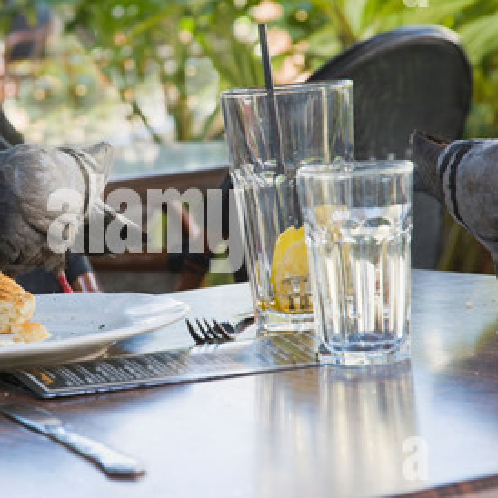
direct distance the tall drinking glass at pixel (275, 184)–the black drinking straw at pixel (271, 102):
0.06m
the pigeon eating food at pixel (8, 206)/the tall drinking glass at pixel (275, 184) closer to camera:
The tall drinking glass
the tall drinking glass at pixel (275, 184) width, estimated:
0.08m
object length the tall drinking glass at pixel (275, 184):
0.17m
